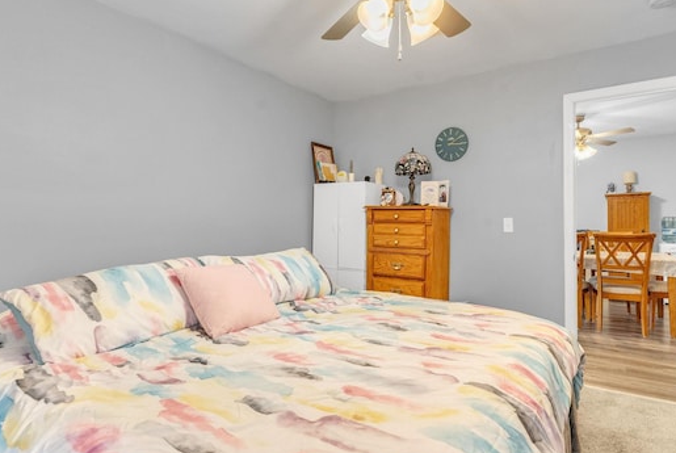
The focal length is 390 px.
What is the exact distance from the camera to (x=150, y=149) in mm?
2592

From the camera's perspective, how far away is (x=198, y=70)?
2.90 m

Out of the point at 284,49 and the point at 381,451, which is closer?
the point at 381,451

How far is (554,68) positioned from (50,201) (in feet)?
11.7

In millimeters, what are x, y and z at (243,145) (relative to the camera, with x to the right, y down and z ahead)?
(-779, -672, 3247)

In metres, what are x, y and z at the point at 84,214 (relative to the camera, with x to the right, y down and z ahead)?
(-1.46, -0.07, 2.27)

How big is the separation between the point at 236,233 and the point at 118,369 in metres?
1.88

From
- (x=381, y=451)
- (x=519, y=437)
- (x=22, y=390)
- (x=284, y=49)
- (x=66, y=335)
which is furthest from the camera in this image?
(x=284, y=49)

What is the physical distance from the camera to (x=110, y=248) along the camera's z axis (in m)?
2.39

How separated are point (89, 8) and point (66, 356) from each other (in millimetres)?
2013

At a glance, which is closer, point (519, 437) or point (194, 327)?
point (519, 437)

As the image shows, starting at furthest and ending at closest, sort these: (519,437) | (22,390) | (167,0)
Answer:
1. (167,0)
2. (22,390)
3. (519,437)

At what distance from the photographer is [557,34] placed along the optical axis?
8.98 feet

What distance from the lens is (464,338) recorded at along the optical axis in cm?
166

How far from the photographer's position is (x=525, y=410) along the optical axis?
1.12m

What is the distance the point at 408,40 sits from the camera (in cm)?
288

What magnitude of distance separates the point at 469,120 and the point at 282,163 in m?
1.72

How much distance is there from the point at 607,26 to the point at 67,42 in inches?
131

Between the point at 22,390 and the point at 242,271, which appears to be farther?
the point at 242,271

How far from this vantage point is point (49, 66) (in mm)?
2132

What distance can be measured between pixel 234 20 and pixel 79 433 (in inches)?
96.3

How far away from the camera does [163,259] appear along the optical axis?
2664mm

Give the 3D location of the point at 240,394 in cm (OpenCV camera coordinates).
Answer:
(-28, 49, 115)
